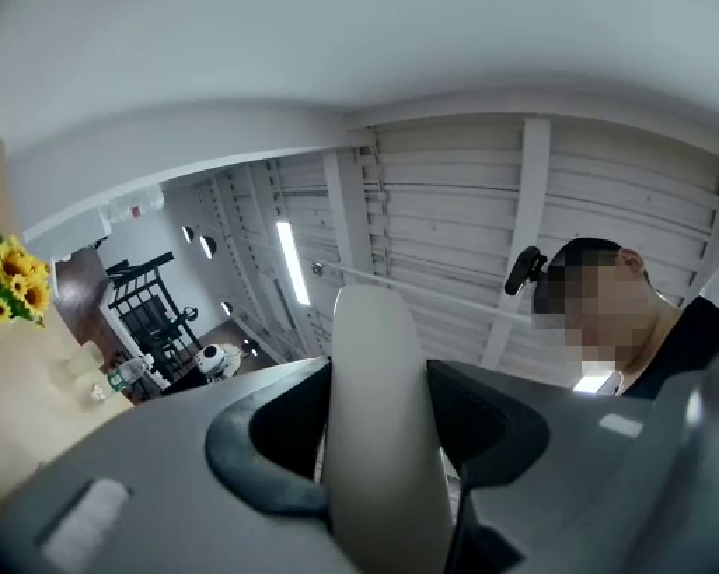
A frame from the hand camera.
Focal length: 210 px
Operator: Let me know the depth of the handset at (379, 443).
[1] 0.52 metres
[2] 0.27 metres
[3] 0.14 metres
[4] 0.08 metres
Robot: 4
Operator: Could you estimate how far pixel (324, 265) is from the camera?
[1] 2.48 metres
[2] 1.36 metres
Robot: 1
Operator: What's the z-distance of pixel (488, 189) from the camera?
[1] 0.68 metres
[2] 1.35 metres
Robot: 2
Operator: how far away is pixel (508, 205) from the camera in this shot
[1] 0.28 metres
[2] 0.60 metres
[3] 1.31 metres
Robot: 3
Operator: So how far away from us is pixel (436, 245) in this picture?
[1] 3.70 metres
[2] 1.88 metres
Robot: 2
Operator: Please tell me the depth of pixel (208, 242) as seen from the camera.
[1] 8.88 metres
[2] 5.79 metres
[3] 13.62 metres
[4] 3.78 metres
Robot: 4
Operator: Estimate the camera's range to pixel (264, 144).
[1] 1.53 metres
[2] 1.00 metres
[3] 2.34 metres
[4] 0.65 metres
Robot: 2
